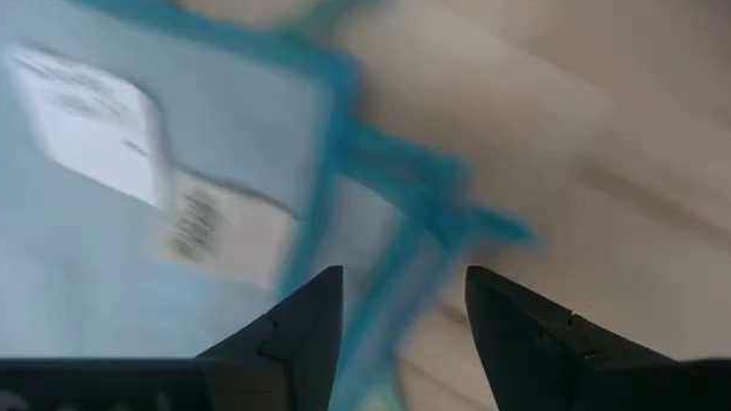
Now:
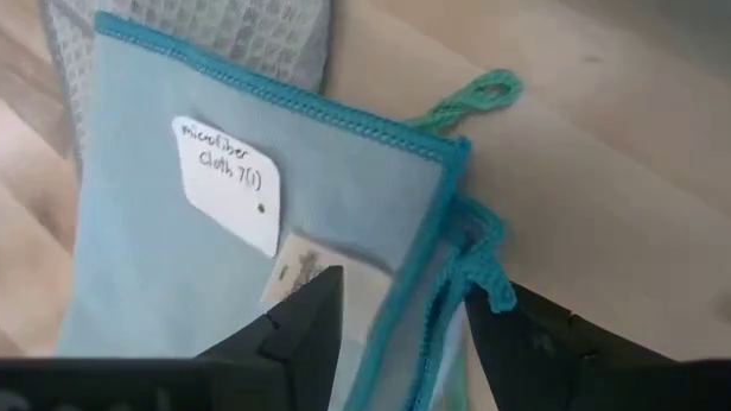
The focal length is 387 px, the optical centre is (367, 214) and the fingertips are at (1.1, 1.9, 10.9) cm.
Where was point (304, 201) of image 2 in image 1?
[182, 135]
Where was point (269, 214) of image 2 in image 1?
[148, 153]
